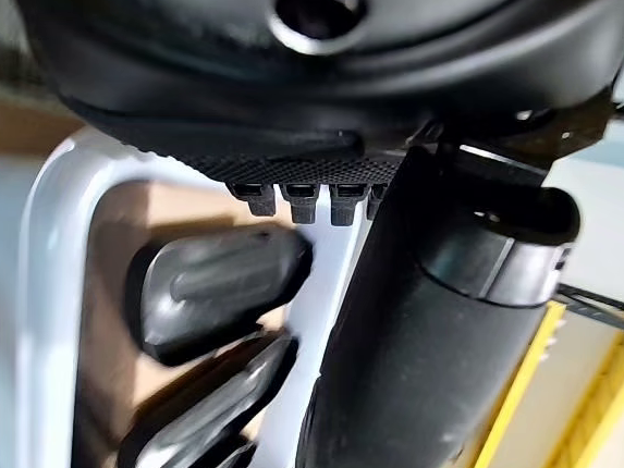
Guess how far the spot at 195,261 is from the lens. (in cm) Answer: Depth: 34.4 cm.
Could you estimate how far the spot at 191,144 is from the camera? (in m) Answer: 0.065 m or so.
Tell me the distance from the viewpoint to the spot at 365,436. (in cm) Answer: Somewhere near 6.7 cm.
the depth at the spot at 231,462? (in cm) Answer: Estimated at 49.7 cm.
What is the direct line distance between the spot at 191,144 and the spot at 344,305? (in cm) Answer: 4.4 cm or so.
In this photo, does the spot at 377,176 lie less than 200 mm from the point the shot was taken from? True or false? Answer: True.
